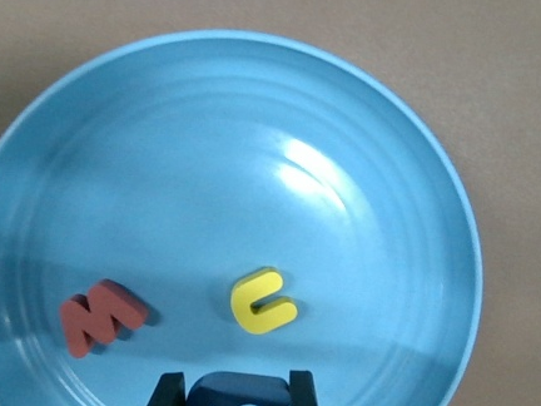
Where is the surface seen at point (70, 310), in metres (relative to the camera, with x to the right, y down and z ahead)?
(-0.081, 0.043, 0.193)

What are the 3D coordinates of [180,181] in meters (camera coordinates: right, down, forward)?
(-0.036, -0.009, 0.193)

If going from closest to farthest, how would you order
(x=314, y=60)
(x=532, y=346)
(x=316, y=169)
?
1. (x=314, y=60)
2. (x=316, y=169)
3. (x=532, y=346)

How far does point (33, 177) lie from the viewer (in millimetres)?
179

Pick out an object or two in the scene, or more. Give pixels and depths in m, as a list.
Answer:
- blue plate [217,167]: 0.193 m
- red letter [104,317]: 0.193 m
- yellow letter [246,307]: 0.194 m

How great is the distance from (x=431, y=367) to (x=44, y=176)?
17.0 centimetres

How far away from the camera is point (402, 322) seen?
202 millimetres

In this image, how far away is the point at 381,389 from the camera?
20.4 cm

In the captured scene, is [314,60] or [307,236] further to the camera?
[307,236]

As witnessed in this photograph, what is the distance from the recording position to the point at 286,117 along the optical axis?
0.189 metres

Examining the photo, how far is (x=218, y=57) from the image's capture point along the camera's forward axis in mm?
172

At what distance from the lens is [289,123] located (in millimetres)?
190

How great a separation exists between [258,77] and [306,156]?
3.6 centimetres

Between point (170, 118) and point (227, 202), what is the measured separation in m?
0.039

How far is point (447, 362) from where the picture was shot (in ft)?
0.624

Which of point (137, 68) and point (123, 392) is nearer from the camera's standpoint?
point (137, 68)

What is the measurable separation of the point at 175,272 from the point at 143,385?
5.2cm

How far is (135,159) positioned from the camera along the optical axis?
190mm
